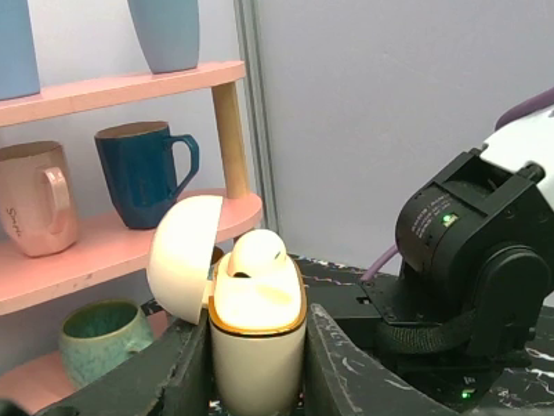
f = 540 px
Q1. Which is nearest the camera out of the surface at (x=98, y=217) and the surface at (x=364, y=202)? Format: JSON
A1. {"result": "surface at (x=98, y=217)"}

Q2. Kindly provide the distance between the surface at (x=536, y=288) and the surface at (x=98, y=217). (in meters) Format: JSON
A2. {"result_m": 0.558}

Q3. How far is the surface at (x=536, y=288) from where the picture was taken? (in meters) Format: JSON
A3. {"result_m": 0.246}

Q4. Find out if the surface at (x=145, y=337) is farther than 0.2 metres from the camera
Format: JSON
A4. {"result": true}

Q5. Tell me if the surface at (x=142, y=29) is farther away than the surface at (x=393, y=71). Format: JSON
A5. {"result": false}

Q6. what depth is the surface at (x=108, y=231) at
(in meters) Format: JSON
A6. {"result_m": 0.627}

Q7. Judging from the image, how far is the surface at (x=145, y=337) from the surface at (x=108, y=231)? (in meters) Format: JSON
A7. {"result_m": 0.135}

